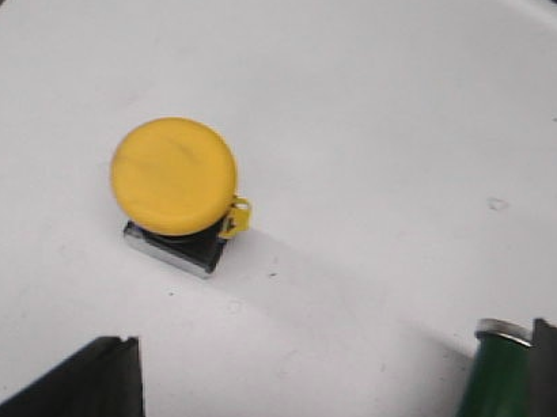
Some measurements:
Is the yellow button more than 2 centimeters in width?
yes

